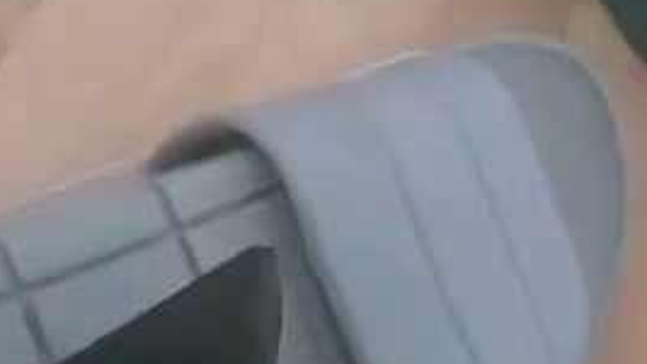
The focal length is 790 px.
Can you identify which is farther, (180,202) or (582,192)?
(582,192)

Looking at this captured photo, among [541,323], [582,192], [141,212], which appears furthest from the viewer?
[582,192]

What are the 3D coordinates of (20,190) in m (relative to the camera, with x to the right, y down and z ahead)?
(-0.066, 0.002, 0.183)

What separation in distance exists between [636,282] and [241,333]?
0.204 m

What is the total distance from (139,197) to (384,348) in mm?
51

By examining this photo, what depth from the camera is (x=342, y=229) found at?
0.480ft

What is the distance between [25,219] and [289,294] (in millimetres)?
45

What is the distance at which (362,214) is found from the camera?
0.491 ft

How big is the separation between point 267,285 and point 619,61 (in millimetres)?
212

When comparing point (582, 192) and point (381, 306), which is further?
point (582, 192)

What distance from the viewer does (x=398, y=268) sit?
0.152 meters

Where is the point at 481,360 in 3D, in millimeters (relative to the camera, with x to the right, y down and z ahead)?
(32, 36, 158)

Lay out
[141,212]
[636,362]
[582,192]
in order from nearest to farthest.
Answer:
[141,212] < [582,192] < [636,362]

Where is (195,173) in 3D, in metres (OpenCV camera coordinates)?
(-0.022, -0.002, 0.142)

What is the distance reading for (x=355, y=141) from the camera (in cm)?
15.3

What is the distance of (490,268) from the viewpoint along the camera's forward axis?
0.165 m

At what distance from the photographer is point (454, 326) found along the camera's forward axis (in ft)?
0.513

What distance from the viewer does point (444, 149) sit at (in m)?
0.166

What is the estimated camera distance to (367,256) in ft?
0.486

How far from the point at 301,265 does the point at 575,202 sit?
0.088 metres

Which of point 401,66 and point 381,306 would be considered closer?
point 381,306

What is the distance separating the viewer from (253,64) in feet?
0.693

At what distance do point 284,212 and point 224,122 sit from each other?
0.019 meters
